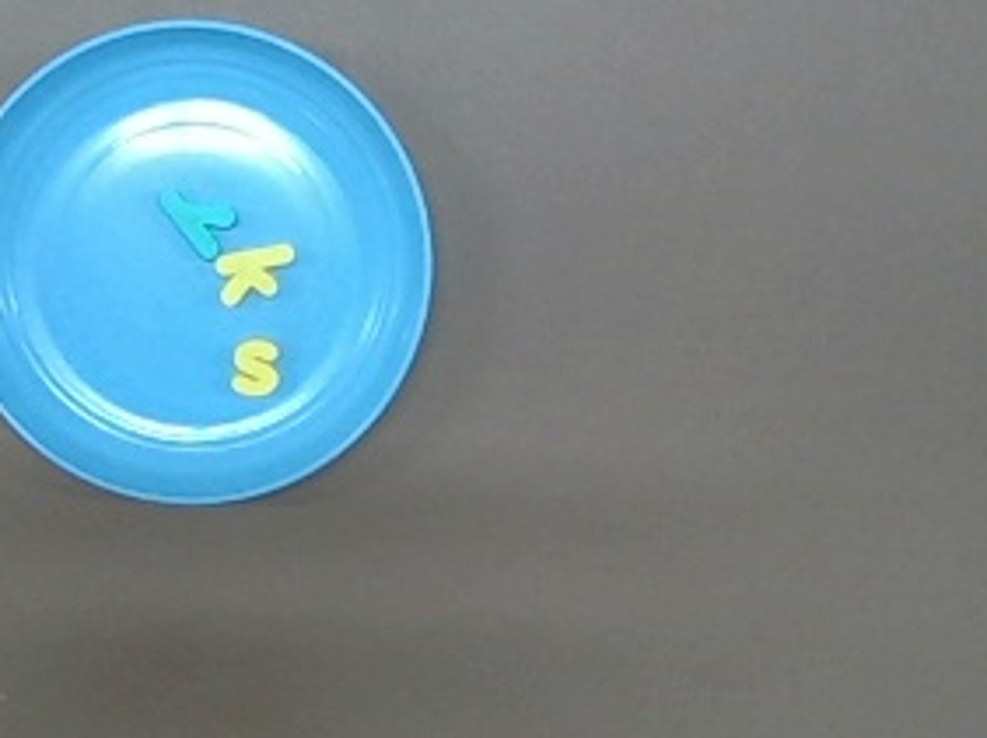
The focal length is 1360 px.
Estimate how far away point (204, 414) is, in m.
0.574
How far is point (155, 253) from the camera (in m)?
0.568
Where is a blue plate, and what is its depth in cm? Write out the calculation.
Pixel: (187, 211)
Endpoints: (189, 22), (189, 501)
Apparent size = 501 - 22 = 479 px
True size ≈ 19.7 cm
Distance = focal length × true size / apparent size = 1360 × 19.7 / 479 = 55.9 cm
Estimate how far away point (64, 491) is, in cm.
58.5
